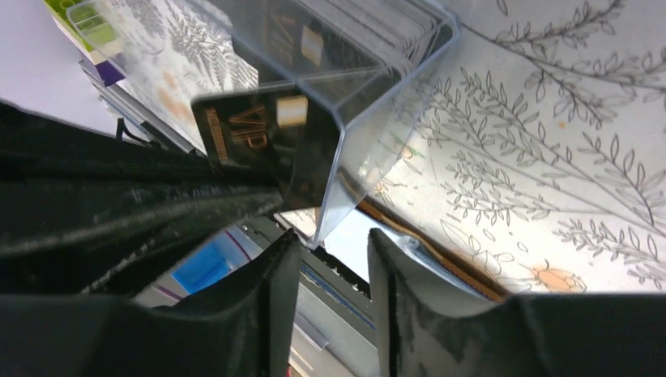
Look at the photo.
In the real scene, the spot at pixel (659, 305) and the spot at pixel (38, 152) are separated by 12.7 centimetres, point to point.
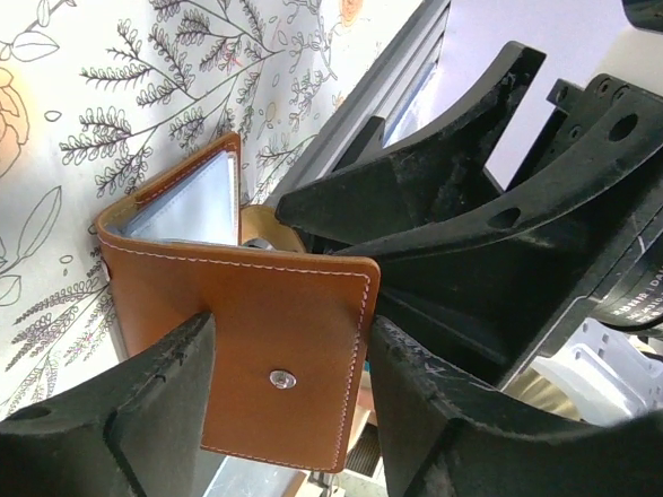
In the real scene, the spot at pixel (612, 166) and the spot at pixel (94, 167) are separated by 13.3 centimetres, point to point.
